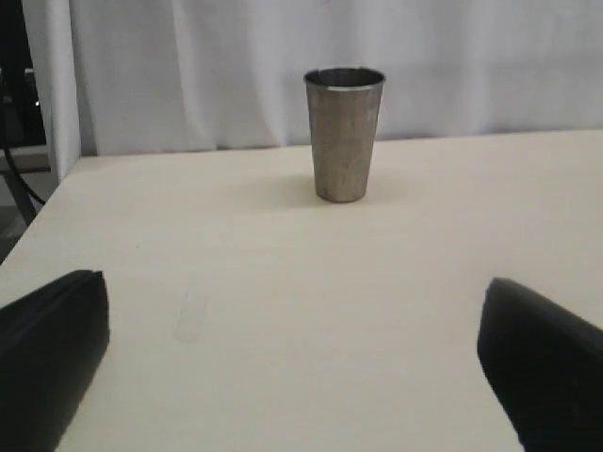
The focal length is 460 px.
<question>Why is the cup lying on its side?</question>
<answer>The cup isn't on its side; it is standing upright on the table.</answer>
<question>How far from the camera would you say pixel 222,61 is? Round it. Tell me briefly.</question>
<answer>Somewhere near 62 cm.</answer>
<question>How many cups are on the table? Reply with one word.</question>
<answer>One</answer>
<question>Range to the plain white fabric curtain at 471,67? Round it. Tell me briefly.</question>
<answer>Estimated at 67 cm.</answer>
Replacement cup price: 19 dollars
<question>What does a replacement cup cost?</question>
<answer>19 dollars</answer>
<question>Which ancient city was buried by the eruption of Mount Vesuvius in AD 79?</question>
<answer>The Roman city of Pompeii was buried by that eruption.</answer>
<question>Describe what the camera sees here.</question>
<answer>A metal cup that narrows toward its base stands near the far edge of a pale, mostly bare table. Pale fabric hangs behind the table, and two dark gripper fingers reach in from the left and right edges of the view.</answer>
